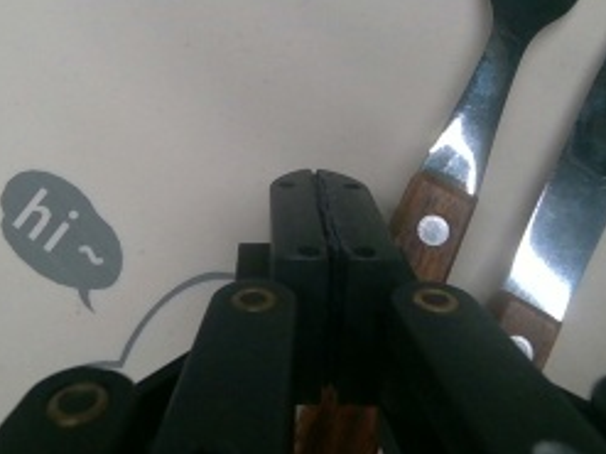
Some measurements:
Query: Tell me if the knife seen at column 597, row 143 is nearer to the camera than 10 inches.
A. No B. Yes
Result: B
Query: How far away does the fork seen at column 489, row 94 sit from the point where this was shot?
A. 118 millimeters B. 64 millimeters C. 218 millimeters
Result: A
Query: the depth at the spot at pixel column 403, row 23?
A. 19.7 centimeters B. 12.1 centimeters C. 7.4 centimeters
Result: B
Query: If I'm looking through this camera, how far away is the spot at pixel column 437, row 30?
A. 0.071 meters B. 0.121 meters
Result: B
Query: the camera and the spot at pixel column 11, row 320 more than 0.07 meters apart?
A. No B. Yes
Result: B
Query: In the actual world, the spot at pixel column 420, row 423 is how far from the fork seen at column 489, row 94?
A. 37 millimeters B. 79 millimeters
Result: B
